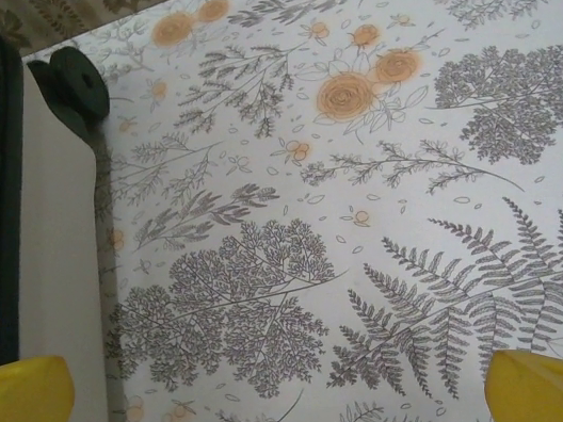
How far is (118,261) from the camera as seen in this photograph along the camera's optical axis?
0.957ft

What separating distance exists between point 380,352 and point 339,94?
0.580 feet

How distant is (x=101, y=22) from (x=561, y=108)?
0.418m

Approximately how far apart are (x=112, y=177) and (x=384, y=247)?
0.213m

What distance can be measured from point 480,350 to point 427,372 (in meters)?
0.030

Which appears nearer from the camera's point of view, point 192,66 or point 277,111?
point 277,111

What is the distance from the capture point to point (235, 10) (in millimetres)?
362

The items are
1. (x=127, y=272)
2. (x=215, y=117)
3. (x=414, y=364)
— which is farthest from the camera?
(x=215, y=117)

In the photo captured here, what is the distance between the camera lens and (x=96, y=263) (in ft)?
0.866

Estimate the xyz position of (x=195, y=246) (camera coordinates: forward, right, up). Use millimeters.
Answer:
(280, -58, -24)

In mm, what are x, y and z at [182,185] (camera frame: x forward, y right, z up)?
(303, -72, 18)

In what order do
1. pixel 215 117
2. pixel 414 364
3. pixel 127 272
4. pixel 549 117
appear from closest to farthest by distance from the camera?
1. pixel 414 364
2. pixel 549 117
3. pixel 127 272
4. pixel 215 117

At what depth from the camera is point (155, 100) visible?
344 millimetres

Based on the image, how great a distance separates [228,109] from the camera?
0.320 m

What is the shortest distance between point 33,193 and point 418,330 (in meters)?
0.219

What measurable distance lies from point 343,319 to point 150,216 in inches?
6.11

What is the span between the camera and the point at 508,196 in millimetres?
241

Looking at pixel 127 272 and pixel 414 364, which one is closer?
pixel 414 364

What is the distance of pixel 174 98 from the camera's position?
1.112ft

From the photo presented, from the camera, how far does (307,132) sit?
0.962 feet

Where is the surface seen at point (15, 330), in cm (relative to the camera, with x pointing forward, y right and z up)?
(17.4, -11.4, -5.1)

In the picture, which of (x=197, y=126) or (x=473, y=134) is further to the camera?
(x=197, y=126)

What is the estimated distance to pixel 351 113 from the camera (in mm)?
290
